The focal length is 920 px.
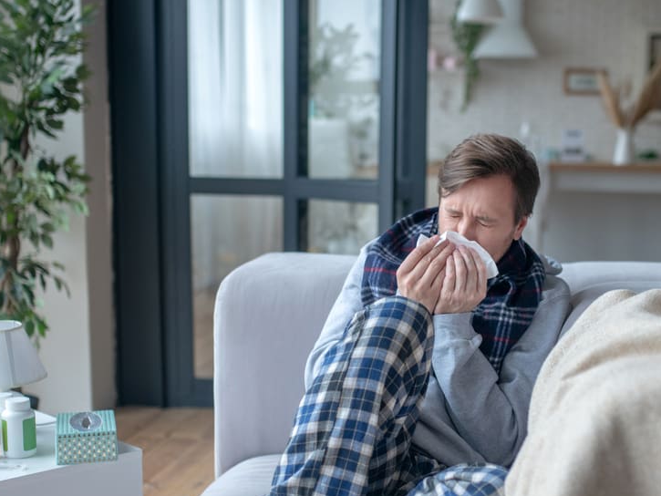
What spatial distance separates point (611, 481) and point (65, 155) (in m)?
2.67

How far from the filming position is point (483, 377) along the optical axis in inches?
62.6

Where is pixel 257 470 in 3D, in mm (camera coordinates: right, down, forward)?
(-145, 446, 1865)

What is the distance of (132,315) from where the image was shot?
3.61 meters

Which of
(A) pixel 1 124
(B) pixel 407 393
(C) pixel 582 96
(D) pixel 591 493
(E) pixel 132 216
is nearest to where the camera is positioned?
(D) pixel 591 493

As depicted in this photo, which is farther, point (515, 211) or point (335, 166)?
point (335, 166)

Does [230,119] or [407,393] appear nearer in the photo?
[407,393]

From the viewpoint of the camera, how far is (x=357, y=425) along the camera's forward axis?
57.1 inches

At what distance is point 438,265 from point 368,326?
0.54 ft

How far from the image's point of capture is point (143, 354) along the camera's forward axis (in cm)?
363

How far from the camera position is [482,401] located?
1573mm

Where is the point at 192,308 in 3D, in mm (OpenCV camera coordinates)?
(-523, 232, 3585)

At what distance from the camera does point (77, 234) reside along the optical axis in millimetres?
3363

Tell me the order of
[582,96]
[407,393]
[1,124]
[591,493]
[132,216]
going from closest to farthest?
[591,493] → [407,393] → [1,124] → [132,216] → [582,96]

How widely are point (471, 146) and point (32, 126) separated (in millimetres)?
1926

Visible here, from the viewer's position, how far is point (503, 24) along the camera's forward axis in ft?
24.6

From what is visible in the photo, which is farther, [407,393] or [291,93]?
[291,93]

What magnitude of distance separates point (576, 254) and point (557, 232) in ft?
0.72

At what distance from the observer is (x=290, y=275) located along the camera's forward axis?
2.00m

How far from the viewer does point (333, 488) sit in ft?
4.76

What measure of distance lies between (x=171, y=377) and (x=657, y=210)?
3.69m

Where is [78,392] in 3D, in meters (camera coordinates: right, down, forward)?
(-0.92, 0.53, 3.47)

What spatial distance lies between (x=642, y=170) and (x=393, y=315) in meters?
4.24
